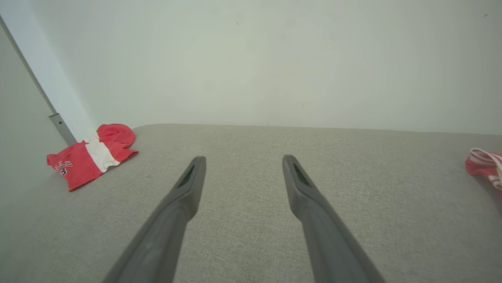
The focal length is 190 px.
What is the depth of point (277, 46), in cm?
54.3
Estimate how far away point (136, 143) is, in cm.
48.7
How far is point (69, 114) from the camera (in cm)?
98.5
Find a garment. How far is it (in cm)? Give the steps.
Position in the image: (86, 158)
Edges: (59, 173), (133, 132)
Size in pixels = √((133 − 59)² + (173 − 132)²) = 85 px
Real size ≈ 19.0 cm
Distance = focal length × real size / size in pixels = 190 × 19.0 / 85 = 42.5 cm
